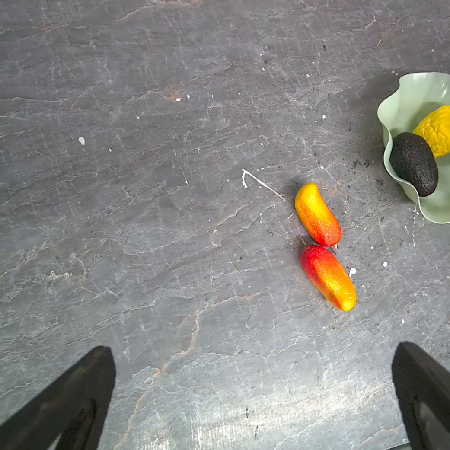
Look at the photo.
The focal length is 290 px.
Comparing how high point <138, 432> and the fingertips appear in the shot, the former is lower.
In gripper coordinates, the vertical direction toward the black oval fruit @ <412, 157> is down.
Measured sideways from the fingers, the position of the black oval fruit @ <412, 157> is 8.6in right.
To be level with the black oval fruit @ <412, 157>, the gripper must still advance 12.7in.
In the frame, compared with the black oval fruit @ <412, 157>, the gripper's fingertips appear lower.
